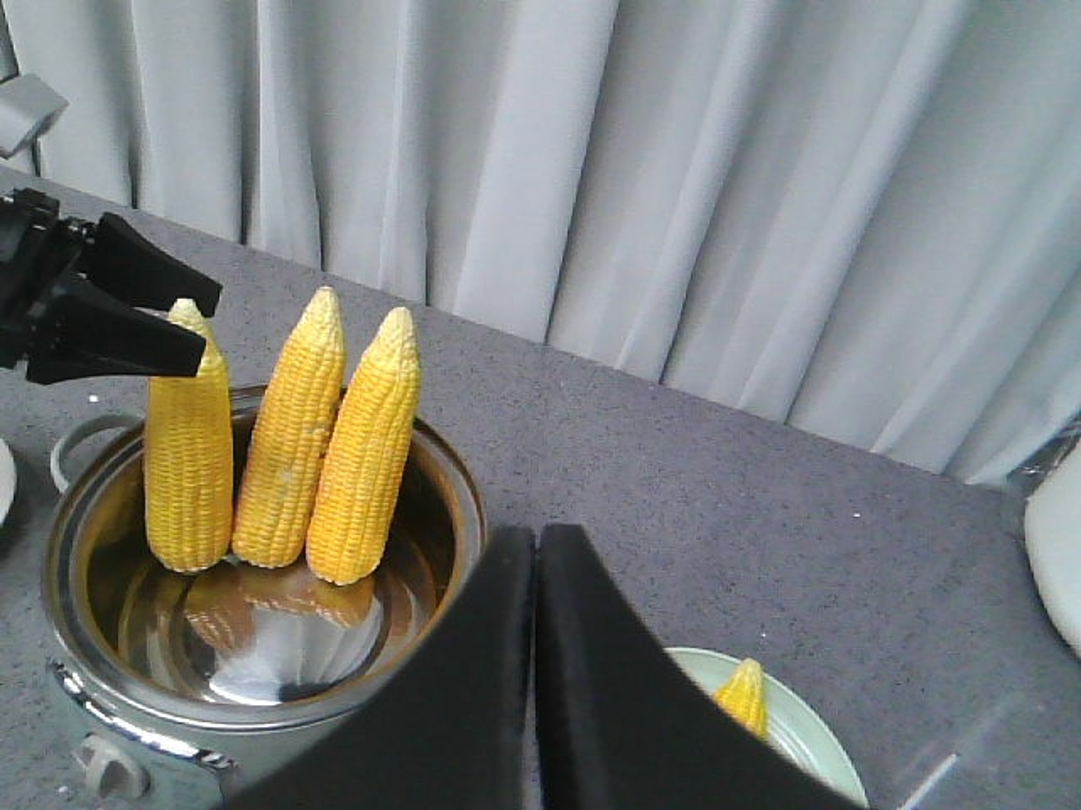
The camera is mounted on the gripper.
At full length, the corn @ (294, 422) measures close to 177 millimetres.
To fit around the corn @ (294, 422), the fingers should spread 44 millimetres.
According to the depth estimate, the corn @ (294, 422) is 508 millimetres from the camera.
